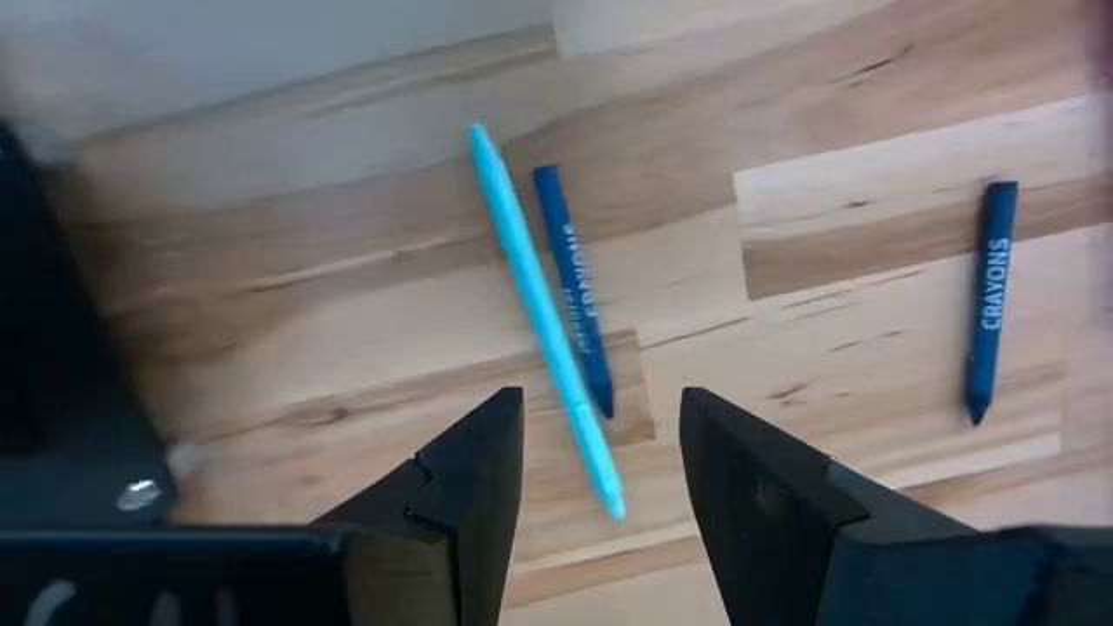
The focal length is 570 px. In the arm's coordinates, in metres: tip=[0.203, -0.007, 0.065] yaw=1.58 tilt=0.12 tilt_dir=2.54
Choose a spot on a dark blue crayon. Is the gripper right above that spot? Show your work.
Dark blue crayon: at (574, 286)
Spot straight below the gripper: (574, 313)
Offset right in the picture ≈ 0.000 m
Offset up in the picture ≈ 0.010 m
Picture right, in the arm's axes = (cos(yaw), sin(yaw)) = (cos(1.58), sin(1.58)) = (-0.009, 1.000)
Picture up, in the arm's axes = (-sin(yaw), cos(yaw)) = (-1.000, -0.009)
Move = offset right × picture right + offset up × picture up = 0.000 × (-0.009, 1.000) + 0.010 × (-1.000, -0.009) = (-0.010, 0.000) m
Target = tip + move = (0.203, -0.007) + (-0.010, 0.000) = (0.193, -0.007) m
Length of the move = √((-0.010)² + 0.000²) = 0.010 m
Lined up (within 0.02 m)? 0.010 < 0.02, so yes
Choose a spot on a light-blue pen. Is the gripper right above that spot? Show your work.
Light-blue pen: at (541, 313)
Spot straight below the gripper: (574, 313)
Offset right in the picture ≈ -0.011 m
Offset up in the picture ≈ 0.001 m
Picture right, in the arm's axes = (cos(yaw), sin(yaw)) = (cos(1.58), sin(1.58)) = (-0.009, 1.000)
Picture up, in the arm's axes = (-sin(yaw), cos(yaw)) = (-1.000, -0.009)
Move = offset right × picture right + offset up × picture up = -0.011 × (-0.009, 1.000) + 0.001 × (-1.000, -0.009) = (-0.001, -0.011) m
Target = tip + move = (0.203, -0.007) + (-0.001, -0.011) = (0.202, -0.018) m
Length of the move = √((-0.001)² + (-0.011)²) = 0.011 m
Lined up (within 0.02 m)? 0.011 < 0.02, so yes
